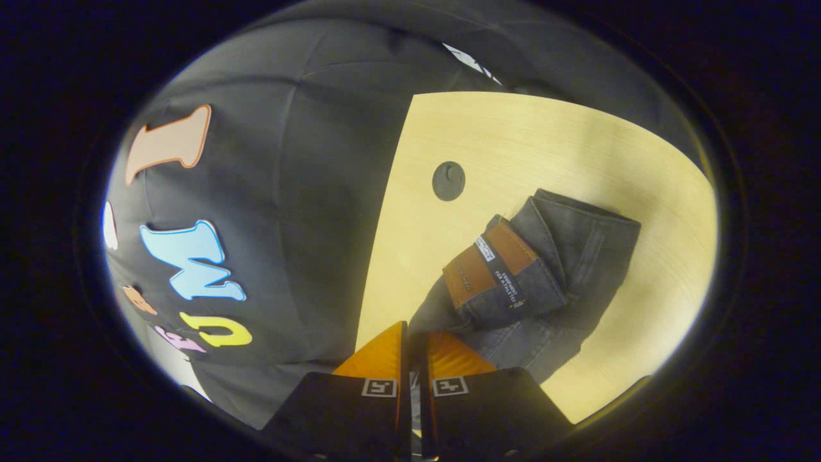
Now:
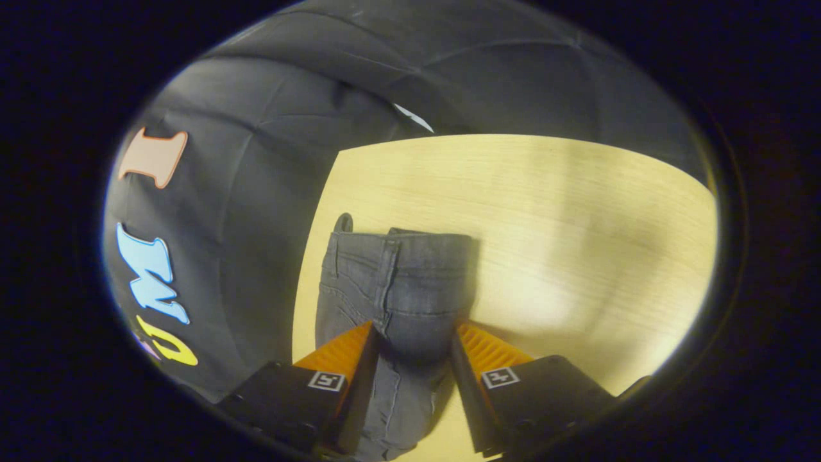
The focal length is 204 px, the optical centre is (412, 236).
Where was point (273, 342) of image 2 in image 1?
[337, 295]
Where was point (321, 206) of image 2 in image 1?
[402, 152]
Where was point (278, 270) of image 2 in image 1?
[346, 222]
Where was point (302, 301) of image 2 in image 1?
[382, 254]
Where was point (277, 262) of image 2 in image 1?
[344, 214]
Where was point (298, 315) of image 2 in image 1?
[375, 268]
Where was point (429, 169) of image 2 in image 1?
[556, 136]
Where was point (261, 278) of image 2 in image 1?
[327, 233]
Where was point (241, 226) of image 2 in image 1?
[301, 183]
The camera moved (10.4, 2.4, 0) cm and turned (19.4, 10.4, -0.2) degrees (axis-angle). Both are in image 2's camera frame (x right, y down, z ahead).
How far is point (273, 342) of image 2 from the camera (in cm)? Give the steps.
In image 1: (337, 295)
Lens distortion: too large to triangulate
Estimated depth: about 49.0 cm
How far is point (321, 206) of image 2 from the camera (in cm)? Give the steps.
In image 1: (402, 152)
Lens distortion: too large to triangulate
Estimated depth: about 41.9 cm
